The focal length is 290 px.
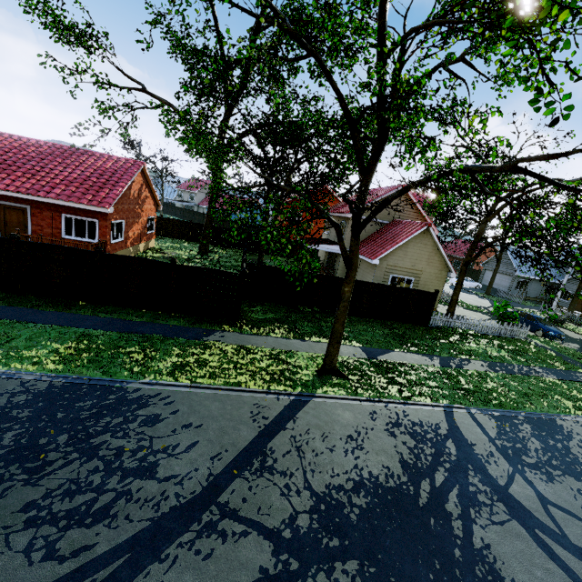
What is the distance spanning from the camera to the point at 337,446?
773 cm

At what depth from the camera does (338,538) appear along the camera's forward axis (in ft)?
17.9

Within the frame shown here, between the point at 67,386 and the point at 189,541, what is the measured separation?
5580 mm

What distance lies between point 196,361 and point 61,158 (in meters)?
18.5

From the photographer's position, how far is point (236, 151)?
1157 cm

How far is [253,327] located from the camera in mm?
13852

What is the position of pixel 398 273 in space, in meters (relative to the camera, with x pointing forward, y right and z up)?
(22.09, 8.18, 1.35)

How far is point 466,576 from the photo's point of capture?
17.2 ft

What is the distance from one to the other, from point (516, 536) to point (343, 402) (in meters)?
4.90

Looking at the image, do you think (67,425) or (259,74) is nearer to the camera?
(67,425)

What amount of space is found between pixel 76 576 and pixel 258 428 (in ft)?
13.9

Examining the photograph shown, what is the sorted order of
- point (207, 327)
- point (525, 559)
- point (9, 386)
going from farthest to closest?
point (207, 327), point (9, 386), point (525, 559)

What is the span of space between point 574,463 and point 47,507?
1351 cm

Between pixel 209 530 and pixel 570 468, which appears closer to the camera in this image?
pixel 209 530

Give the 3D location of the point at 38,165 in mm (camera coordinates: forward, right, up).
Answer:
(18031, -15636, 7748)

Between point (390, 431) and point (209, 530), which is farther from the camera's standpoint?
point (390, 431)

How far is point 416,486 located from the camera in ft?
22.8

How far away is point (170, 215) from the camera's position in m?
63.8

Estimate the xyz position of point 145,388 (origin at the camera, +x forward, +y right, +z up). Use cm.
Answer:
(852, -427, -286)

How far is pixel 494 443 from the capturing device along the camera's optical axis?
9094mm

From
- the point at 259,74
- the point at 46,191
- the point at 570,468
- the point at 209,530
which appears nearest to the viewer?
the point at 209,530

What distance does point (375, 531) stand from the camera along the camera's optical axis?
5719 mm

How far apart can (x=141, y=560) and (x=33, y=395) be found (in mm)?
5356
